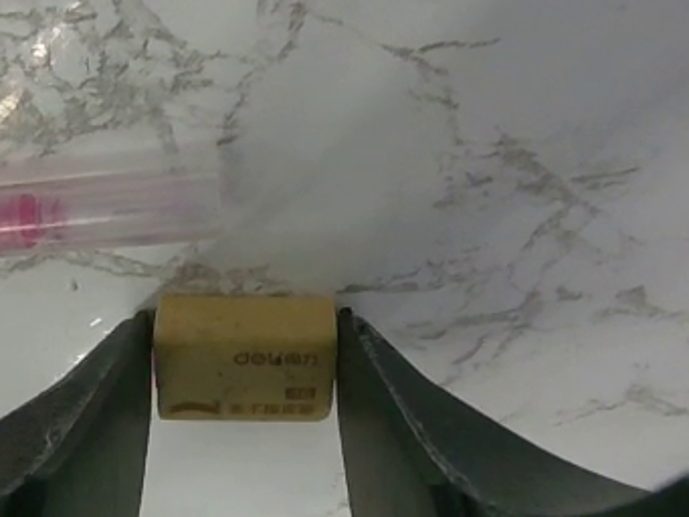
How far does the tiny tan block @ (243, 364) lie from the point of view of this shot (inches)?
roughly 5.5 inches
Give the depth of the point at (85, 515) relative to the camera. I need it in inches.
roughly 3.4 inches
So how far away from us is the point at (554, 485) in this picture (inches)?
roughly 3.0 inches
depth from camera for the point at (677, 261)
I need it in inches.
roughly 5.9 inches
